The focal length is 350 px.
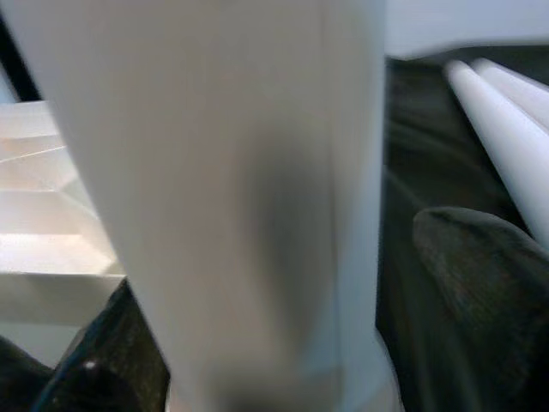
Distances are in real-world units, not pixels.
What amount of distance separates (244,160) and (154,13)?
34mm

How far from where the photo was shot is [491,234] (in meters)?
0.075

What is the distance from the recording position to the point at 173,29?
0.069 m

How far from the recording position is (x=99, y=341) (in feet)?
0.202

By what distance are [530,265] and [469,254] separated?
1.2 cm

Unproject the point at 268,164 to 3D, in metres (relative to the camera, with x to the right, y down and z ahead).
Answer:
(-0.001, -0.008, 0.076)

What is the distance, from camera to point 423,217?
96mm

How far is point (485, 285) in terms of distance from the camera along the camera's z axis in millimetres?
70

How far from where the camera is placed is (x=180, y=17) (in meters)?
0.069

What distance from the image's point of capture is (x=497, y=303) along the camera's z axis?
0.066 meters

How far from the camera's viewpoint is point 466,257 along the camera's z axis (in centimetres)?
7.6

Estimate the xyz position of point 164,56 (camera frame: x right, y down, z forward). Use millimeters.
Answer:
(-22, -29, 69)

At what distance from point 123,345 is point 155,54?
56 millimetres

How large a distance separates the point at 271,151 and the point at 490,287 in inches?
2.05

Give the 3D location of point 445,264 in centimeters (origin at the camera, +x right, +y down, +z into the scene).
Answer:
(4.0, 1.5, 8.1)

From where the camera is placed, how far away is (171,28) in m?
0.069

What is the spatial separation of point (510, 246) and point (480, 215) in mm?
14
